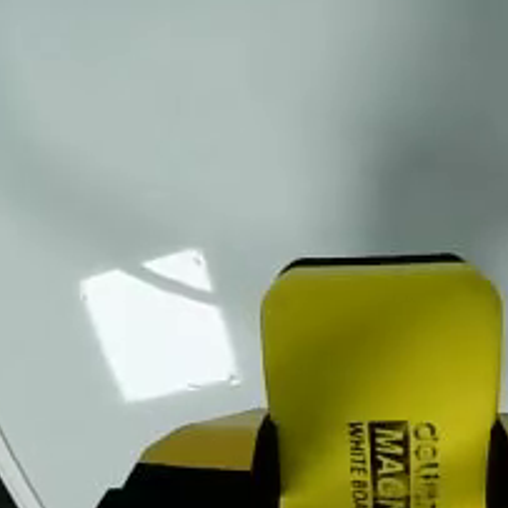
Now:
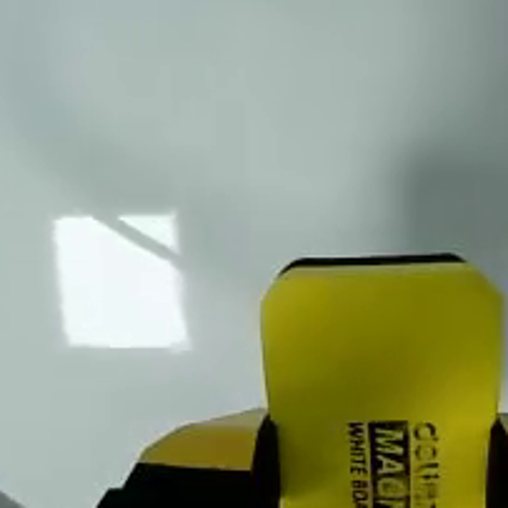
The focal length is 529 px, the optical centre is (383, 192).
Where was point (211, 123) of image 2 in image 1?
[286, 63]
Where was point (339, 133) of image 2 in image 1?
[413, 43]
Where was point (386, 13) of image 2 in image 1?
out of view
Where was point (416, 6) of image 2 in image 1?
out of view
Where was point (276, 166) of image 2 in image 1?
[362, 88]
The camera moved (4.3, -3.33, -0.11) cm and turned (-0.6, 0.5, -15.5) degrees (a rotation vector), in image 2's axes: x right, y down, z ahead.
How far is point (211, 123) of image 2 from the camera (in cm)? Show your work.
Same point in image 1: (286, 63)
Lens distortion: too large to triangulate
Depth by eye ~ 19.8 cm
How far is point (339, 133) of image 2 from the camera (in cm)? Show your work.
Same point in image 1: (413, 43)
Lens distortion: small
Without the rotation = (413, 43) rotated by (0.6, -0.5, 15.5) degrees = (448, 50)
Disparity in x = 448 - 339 = 109 px
Pixels from centre = 448 - 383 = 65 px
Depth = (focal length * move right - pixels from centre * move ahead) / disparity = (529 * 4.3 - 65 * (-0.11)) / 109 = (2274.7 - (-7.15)) / 109 = 2281.85 / 109 = 20.9 cm
